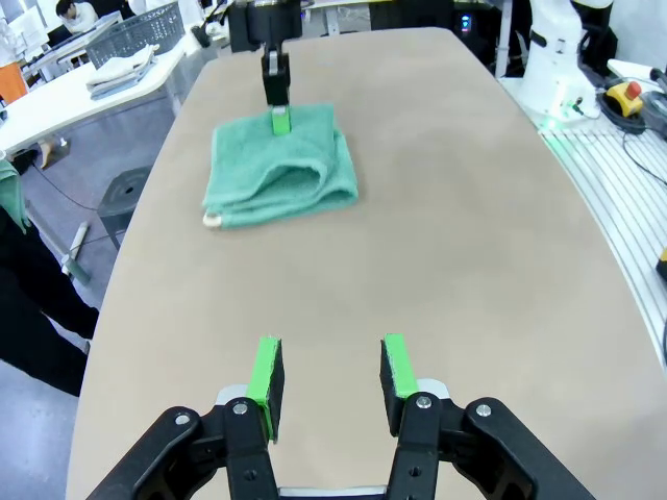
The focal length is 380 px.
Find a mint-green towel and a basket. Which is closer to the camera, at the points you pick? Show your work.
Mint-green towel: pixel (267, 176), depth ≈ 43.4 cm
Basket: pixel (158, 26), depth ≈ 88.9 cm
Comparison: 43.4 < 88.9
Closer to the camera: mint-green towel
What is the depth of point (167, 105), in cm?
268.1
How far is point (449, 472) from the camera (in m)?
0.25
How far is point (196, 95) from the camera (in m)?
0.70
